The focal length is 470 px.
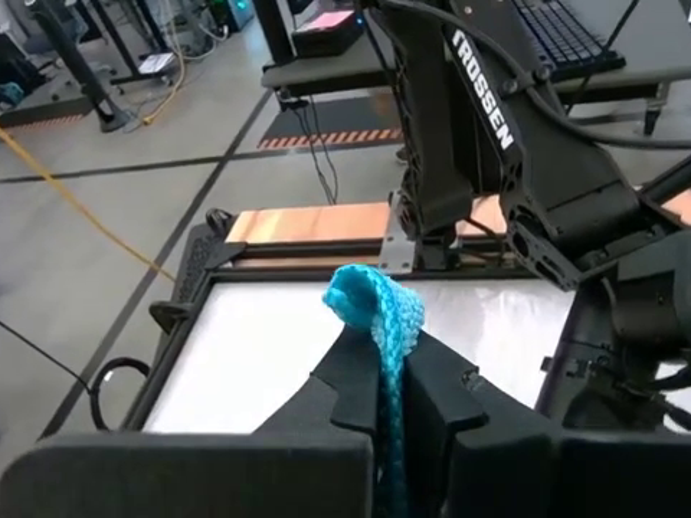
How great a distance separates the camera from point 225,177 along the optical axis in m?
2.693

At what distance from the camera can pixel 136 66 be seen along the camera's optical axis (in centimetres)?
404.5

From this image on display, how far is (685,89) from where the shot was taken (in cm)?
215.6

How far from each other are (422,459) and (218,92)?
12.854 ft

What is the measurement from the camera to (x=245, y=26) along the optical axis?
4.571m

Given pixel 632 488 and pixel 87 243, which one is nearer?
pixel 632 488

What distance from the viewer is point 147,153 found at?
10.494 ft

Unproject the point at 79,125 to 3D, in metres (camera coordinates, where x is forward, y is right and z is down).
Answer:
(3.941, -2.282, -1.143)

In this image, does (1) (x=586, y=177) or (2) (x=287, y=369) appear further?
(2) (x=287, y=369)

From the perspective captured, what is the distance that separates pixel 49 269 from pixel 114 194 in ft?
2.092

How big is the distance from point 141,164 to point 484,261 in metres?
2.978

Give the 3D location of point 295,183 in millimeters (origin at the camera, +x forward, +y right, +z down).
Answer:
(2467, -264, -398)

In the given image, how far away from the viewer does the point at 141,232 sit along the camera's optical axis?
253.1 cm

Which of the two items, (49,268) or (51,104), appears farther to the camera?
(51,104)

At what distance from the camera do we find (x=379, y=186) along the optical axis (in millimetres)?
2252

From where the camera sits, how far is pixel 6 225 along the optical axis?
3004mm

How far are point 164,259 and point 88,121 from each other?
2.412m
